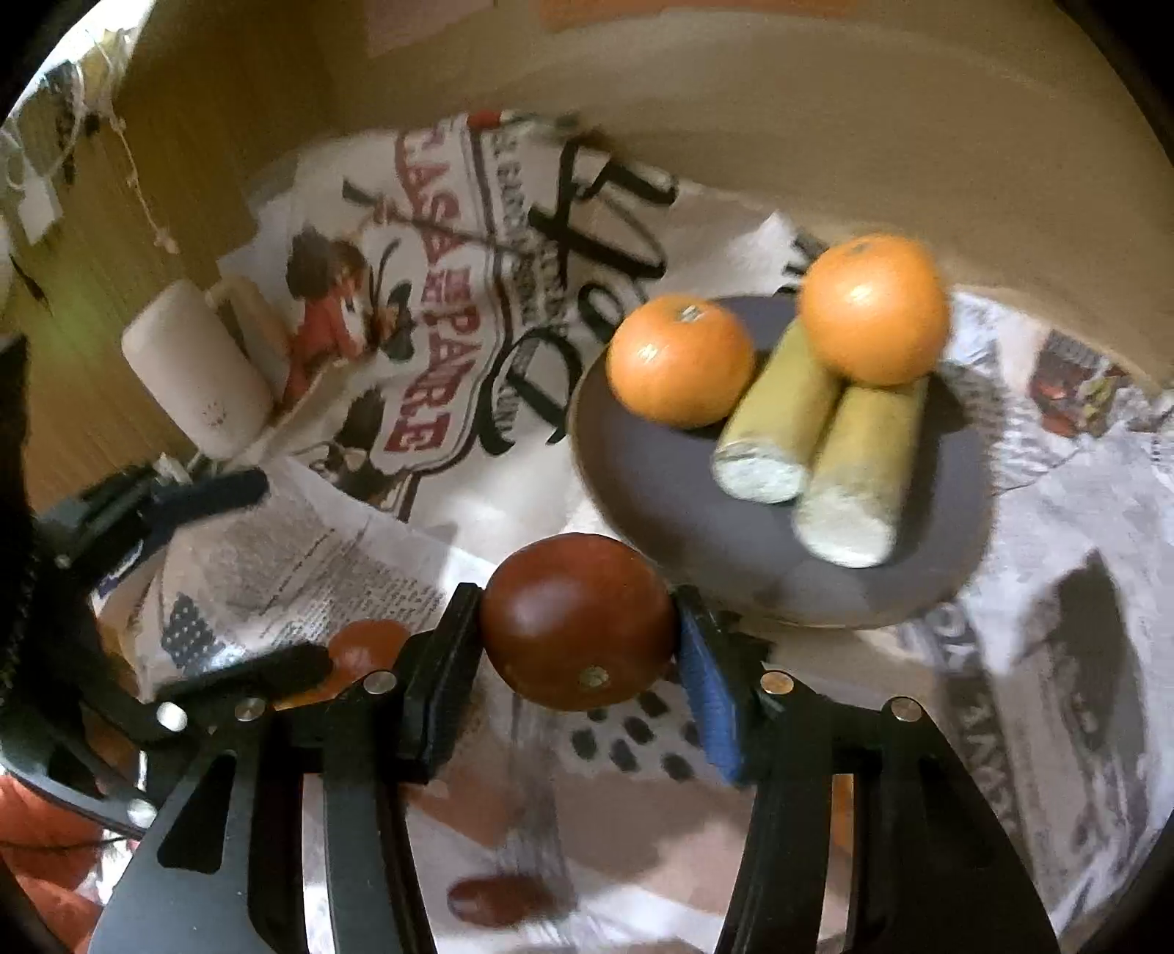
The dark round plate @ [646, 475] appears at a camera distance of 18.3cm.
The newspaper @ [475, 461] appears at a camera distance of 22.0cm.
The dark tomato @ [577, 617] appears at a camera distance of 9.7cm.
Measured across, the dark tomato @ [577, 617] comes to 4.6cm.
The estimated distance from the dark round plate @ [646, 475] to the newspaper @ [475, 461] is 8.7cm.
